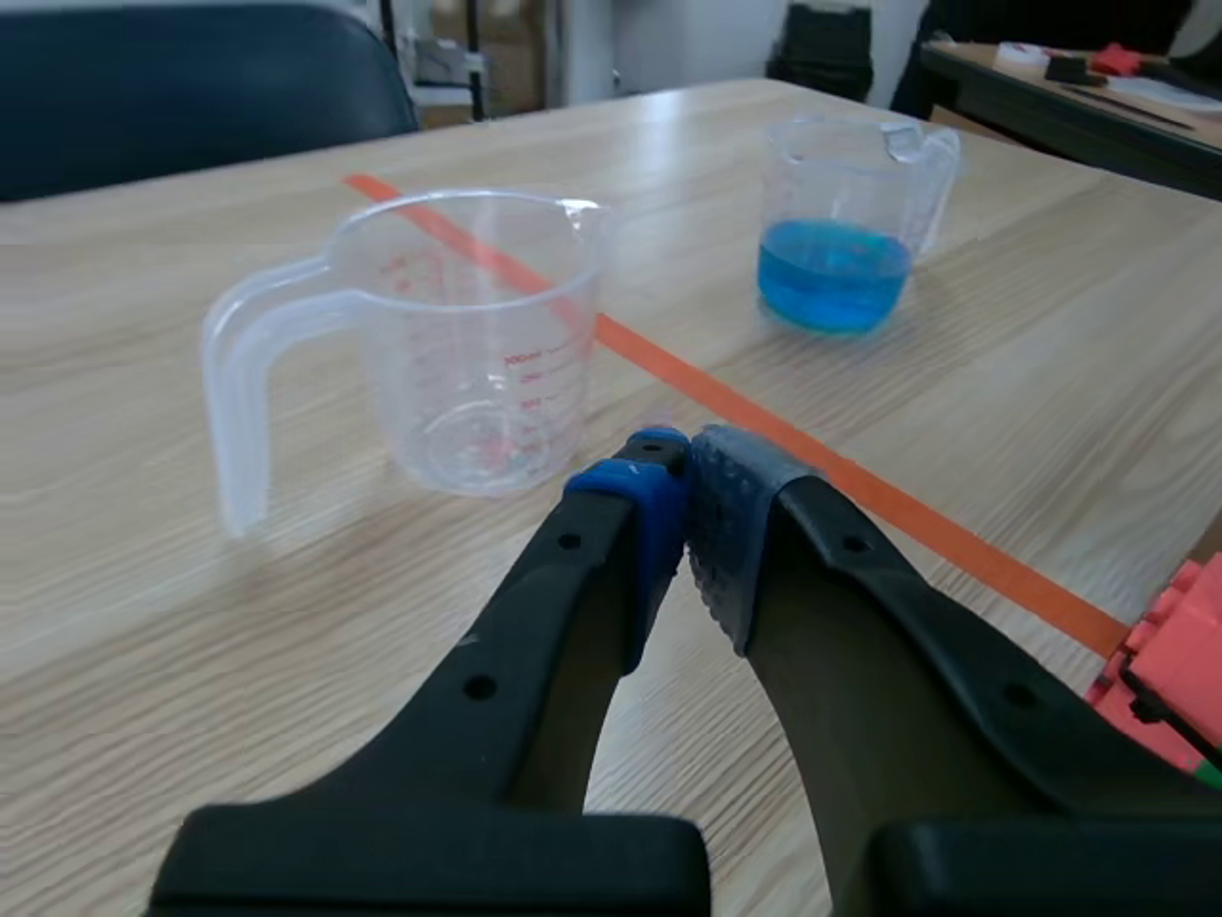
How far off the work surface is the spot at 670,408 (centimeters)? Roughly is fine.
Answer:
0
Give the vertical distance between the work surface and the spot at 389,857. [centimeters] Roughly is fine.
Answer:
14
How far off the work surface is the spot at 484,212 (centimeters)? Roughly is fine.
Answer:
8
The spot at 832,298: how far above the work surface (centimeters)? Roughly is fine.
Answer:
2
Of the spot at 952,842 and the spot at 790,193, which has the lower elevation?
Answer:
spot at 790,193
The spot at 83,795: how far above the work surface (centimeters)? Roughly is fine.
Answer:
0
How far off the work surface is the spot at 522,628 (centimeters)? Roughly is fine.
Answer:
13
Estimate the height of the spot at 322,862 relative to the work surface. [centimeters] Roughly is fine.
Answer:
14
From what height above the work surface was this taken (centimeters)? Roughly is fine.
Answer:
19
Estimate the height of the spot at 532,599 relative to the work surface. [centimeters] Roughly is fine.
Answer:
13
